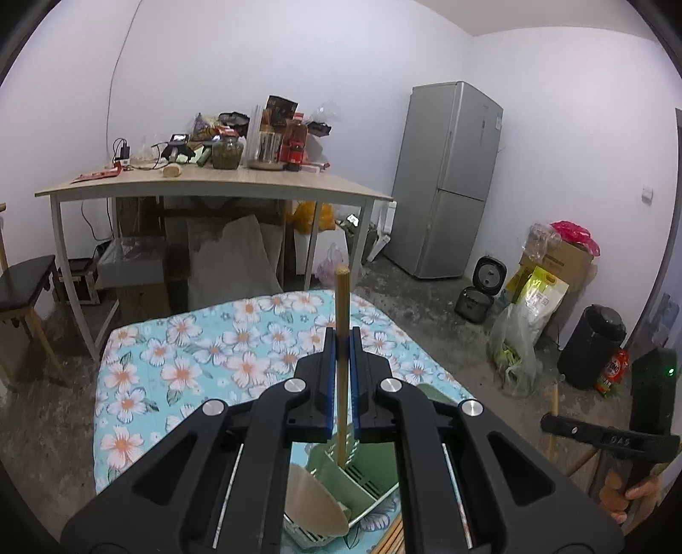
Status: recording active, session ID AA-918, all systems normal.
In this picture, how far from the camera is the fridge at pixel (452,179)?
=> From the viewpoint of this photo, the fridge at pixel (452,179) is 1.74 m away.
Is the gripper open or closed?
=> Closed on a wooden stick
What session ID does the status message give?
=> The session ID is AA-918.
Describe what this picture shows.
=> A black gripper holds a wooden stick over a green holder on a flower-patterned cloth, in a white-walled room with a cluttered table and a grey fridge behind.
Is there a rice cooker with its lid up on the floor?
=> Yes, a dark rice cooker with its lid raised is on the floor.
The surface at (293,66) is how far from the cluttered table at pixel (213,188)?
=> A straight line from the cluttered table at pixel (213,188) to the surface at (293,66) would be 1.61 m long.
